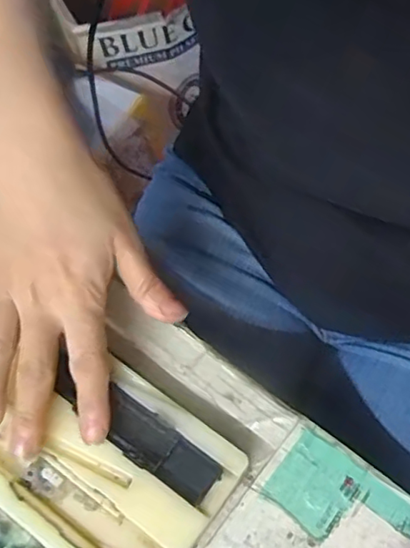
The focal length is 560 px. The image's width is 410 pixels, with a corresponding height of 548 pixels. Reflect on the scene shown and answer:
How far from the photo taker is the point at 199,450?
278mm

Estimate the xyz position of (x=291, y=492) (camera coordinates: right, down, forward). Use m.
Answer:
(0.044, 0.113, 0.278)

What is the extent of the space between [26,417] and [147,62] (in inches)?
28.29

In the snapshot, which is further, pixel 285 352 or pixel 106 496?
pixel 285 352

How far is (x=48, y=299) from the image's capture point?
11.25 inches

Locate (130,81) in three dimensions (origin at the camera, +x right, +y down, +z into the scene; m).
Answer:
(-0.110, -0.289, 0.899)

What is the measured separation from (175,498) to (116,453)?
38 millimetres

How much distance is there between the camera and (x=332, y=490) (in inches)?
10.88

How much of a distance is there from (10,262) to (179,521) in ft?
0.493

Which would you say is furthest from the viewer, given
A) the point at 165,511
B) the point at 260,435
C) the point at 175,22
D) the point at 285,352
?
the point at 175,22

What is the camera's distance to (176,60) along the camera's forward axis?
0.890m

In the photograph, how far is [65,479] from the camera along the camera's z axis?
282 mm

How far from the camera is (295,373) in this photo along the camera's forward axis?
43.5 centimetres

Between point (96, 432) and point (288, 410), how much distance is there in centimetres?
10.1

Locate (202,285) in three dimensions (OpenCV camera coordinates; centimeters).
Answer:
(-0.1, 0.9, 38.7)

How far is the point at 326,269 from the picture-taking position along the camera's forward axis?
13.77 inches

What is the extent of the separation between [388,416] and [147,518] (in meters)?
0.166

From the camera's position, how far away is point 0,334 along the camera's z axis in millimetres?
288

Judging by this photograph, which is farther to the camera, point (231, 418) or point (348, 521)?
point (231, 418)

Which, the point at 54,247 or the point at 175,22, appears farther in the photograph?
the point at 175,22

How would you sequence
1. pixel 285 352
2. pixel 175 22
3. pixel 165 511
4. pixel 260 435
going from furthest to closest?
pixel 175 22
pixel 285 352
pixel 260 435
pixel 165 511

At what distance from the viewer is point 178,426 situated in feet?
0.933

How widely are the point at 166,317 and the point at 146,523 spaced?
101 millimetres
